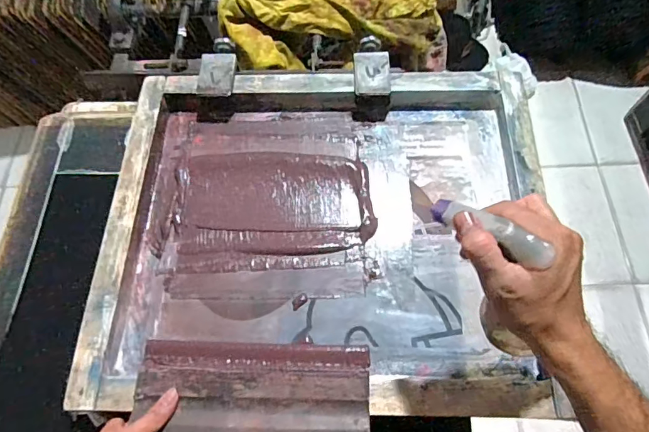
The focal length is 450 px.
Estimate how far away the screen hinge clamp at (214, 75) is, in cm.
66.9
